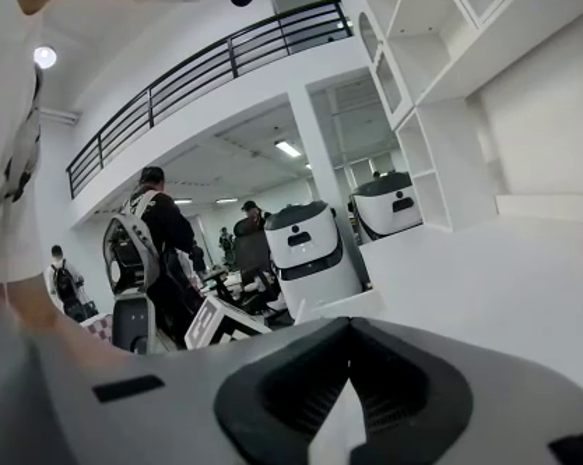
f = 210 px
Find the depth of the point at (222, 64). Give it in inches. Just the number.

93.3

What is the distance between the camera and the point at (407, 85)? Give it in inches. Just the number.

22.8

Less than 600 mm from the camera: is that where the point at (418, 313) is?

yes

